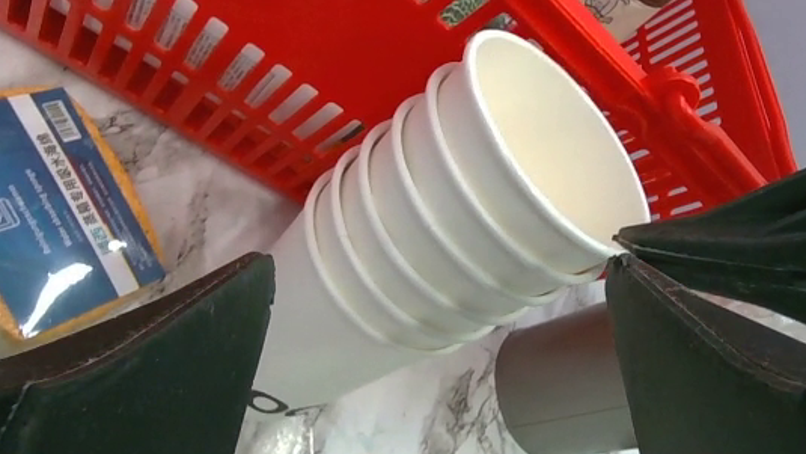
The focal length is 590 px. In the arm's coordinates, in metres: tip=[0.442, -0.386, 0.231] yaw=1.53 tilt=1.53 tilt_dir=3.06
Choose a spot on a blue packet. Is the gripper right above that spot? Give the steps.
Blue packet: at (51, 217)
Where the gripper would land: (137, 429)
Gap right in the image ≈ -0.070 m
Gap up in the image ≈ 0.066 m
Image right, in the arm's axes = (cos(yaw), sin(yaw)) = (cos(1.53), sin(1.53)) = (0.041, 0.999)
Image up, in the arm's axes = (-sin(yaw), cos(yaw)) = (-0.999, 0.041)
Move = gap right × image right + gap up × image up = -0.070 × (0.041, 0.999) + 0.066 × (-0.999, 0.041) = (-0.069, -0.067) m
Goal = tip + move = (0.442, -0.386) + (-0.069, -0.067) = (0.373, -0.453) m
Distance to move = √((-0.069)² + (-0.067)²) = 0.096 m
Lined up (within 0.02 m)? 0.096 ≥ 0.02, so no
